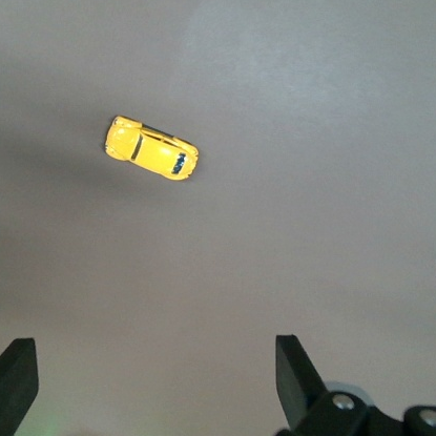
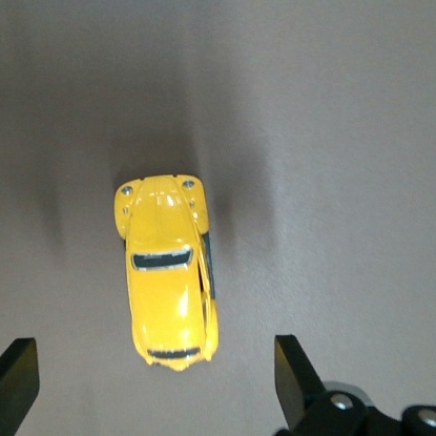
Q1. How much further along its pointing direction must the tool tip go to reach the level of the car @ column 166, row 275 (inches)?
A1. 0.4

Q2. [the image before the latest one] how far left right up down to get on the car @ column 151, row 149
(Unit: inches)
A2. 0.8 left, 2.9 up

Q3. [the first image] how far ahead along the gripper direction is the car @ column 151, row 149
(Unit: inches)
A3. 10.9

